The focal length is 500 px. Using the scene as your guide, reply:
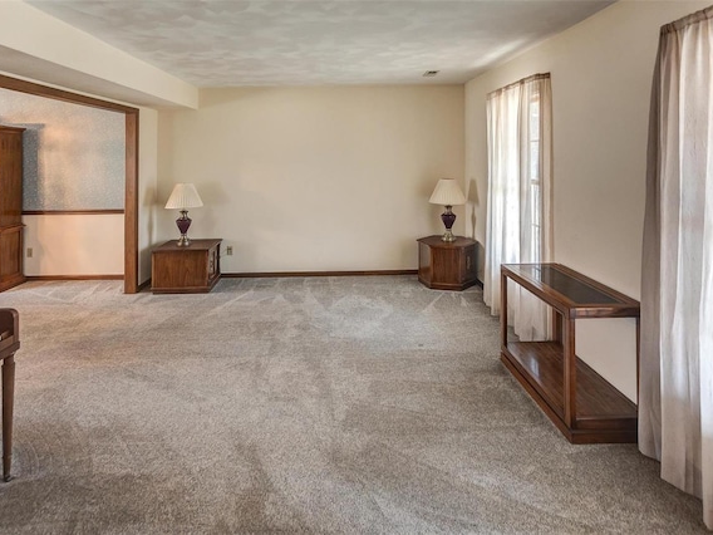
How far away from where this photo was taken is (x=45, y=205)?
6.62 meters

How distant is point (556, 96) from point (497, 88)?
1.58m

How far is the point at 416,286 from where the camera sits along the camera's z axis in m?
6.19

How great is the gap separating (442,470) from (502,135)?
351cm

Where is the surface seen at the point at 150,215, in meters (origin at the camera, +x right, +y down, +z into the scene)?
(-2.71, -0.68, 6.49)

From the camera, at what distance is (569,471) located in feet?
7.45

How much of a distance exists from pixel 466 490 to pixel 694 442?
96 cm

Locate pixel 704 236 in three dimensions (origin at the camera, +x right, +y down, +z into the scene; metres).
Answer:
(1.38, -0.12, 1.97)

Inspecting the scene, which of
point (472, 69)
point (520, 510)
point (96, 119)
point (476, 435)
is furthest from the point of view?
point (96, 119)

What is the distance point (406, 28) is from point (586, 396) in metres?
2.93

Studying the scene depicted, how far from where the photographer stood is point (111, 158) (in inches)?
261

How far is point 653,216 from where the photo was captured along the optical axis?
7.59 feet

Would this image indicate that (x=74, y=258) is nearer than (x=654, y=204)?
No

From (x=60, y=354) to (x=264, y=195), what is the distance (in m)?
3.52

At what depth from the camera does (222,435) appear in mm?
2624

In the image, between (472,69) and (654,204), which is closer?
(654,204)

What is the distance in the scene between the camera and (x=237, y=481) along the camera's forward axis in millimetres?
2208

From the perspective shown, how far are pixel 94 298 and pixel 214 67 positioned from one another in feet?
9.64

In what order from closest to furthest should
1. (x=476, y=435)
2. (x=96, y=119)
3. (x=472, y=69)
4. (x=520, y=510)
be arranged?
(x=520, y=510) < (x=476, y=435) < (x=472, y=69) < (x=96, y=119)

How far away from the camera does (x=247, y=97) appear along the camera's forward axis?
6598mm

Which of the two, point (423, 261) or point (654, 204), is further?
point (423, 261)

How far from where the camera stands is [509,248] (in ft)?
15.6

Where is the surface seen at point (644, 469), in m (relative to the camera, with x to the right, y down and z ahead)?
(1.33, 0.93, 2.29)
